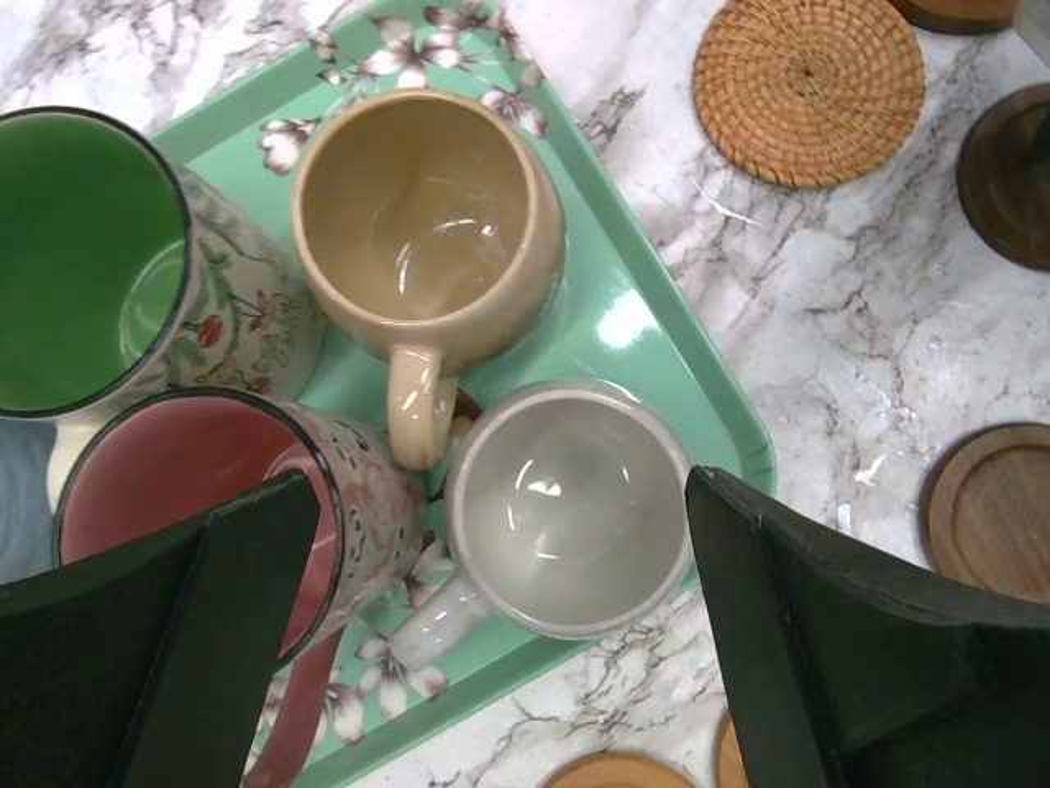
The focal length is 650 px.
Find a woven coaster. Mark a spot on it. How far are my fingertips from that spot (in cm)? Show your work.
Where the fingertips would meet: pixel (499, 482), depth ~ 14.9 cm
Woven coaster: pixel (808, 86), depth ~ 30.1 cm
Forward = object depth - fingertip depth = 30.1 - 14.9 = 15.2 cm
Right of the fingertips ~ 13.8 cm
Down from the fingertips ~ -16.8 cm
Straight-line distance = sqrt(forward**2 + right**2 + down**2) = sqrt(15.2**2 + 13.8**2 + (-16.8)**2) = 26.5 cm
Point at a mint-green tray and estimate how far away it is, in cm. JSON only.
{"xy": [617, 324], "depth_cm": 29.7}
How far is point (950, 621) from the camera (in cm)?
6.0
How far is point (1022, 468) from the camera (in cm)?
27.7
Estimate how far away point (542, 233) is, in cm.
21.8
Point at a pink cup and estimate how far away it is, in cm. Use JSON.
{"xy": [176, 455], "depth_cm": 20.8}
